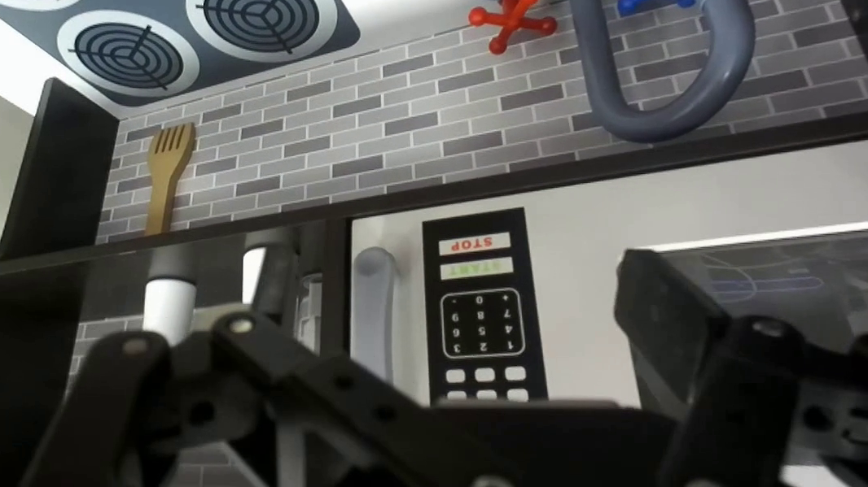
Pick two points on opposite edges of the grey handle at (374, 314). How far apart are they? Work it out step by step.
Real size ~ 1.9 cm
Edge pixels: (350, 313), (393, 316)
Apparent size = sqrt((393 - 350)**2 + (316 - 313)**2) = 43 px
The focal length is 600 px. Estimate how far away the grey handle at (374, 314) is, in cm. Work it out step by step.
Distance = focal length * real size / apparent size = 600 * 1.9 / 43 = 26.5 cm
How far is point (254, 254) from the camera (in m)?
0.349
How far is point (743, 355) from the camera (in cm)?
10.1
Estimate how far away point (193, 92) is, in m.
0.565
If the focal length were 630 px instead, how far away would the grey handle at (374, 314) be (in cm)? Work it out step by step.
Distance = focal length * real size / apparent size = 630 * 1.9 / 43 = 27.8 cm
